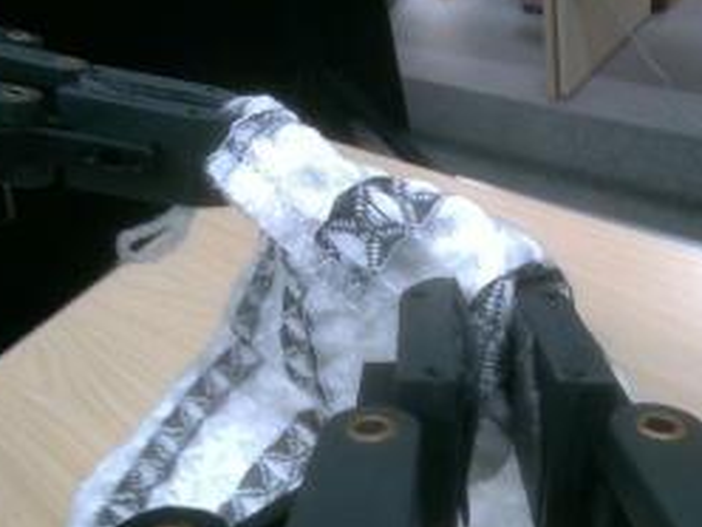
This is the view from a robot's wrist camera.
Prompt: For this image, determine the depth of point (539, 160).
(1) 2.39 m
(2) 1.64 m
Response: (2) 1.64 m

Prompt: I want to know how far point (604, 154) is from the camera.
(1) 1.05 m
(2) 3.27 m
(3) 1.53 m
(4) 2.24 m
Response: (3) 1.53 m

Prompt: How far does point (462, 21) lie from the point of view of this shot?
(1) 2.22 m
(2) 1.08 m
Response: (1) 2.22 m

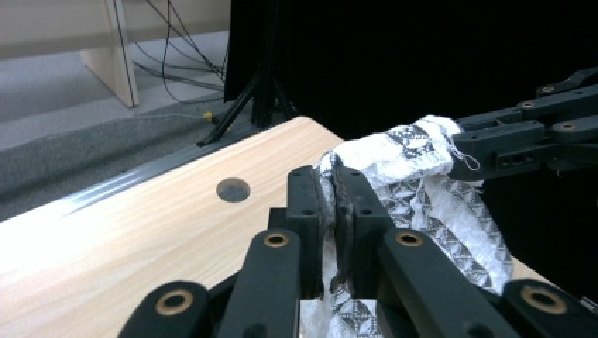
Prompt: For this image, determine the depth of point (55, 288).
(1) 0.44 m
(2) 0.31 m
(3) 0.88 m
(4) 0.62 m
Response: (2) 0.31 m

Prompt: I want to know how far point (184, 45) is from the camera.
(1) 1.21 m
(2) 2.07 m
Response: (2) 2.07 m

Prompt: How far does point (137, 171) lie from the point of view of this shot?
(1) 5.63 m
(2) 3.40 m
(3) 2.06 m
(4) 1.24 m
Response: (4) 1.24 m

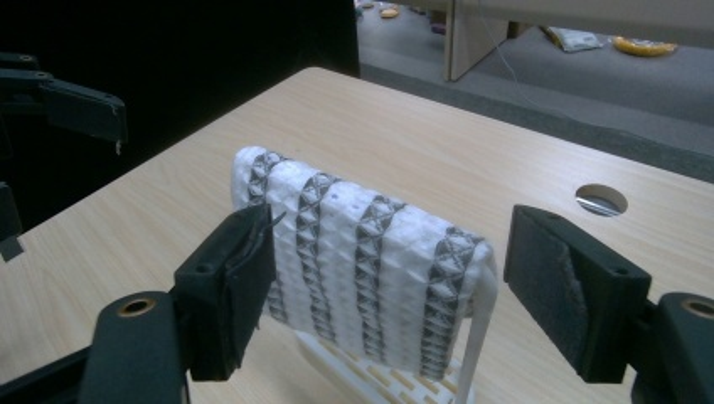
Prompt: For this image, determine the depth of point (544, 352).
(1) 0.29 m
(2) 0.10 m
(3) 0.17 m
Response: (1) 0.29 m

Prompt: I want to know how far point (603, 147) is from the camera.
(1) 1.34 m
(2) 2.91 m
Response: (1) 1.34 m

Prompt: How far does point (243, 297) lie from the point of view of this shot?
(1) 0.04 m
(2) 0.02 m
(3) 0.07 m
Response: (3) 0.07 m

